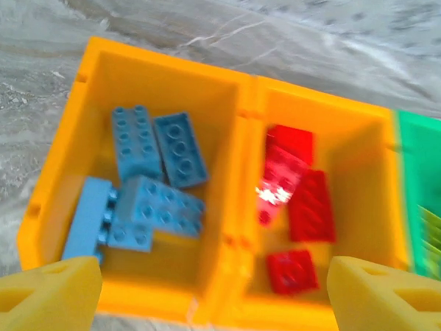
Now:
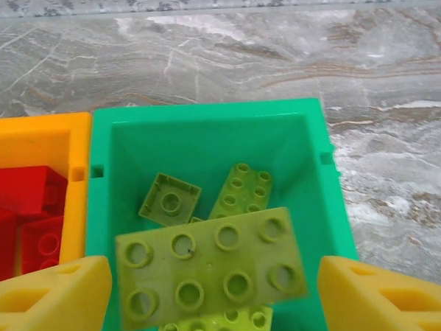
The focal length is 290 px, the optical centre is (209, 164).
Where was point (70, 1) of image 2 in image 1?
[286, 9]
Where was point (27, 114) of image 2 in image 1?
hidden
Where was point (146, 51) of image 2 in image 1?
[344, 67]
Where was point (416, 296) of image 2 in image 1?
on the gripper
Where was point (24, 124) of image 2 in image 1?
[357, 105]
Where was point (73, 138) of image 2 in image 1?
[388, 124]
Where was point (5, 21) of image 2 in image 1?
[239, 8]
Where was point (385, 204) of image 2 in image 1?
out of view
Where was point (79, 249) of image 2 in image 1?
[401, 192]
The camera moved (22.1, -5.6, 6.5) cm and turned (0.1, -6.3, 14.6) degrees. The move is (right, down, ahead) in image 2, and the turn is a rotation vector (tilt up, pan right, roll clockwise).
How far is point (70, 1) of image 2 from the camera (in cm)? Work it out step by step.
In image 1: (286, 9)
Lens distortion: small
Corrected for the turn = (286, 9) rotated by (-0.1, 6.3, -14.6) degrees = (277, -14)
Shift in x = 277 - 70 = 207 px
Pixels from centre = 277 - 209 = 68 px
Depth = (focal length * move right - pixels from centre * move ahead) / shift = (290 * 22.1 - 68 * 6.5) / 207 = (6409 - 442) / 207 = 5967 / 207 = 28.8 cm
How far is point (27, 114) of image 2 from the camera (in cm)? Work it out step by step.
In image 1: hidden, so can't triangulate
Estimated depth ~ 23.8 cm
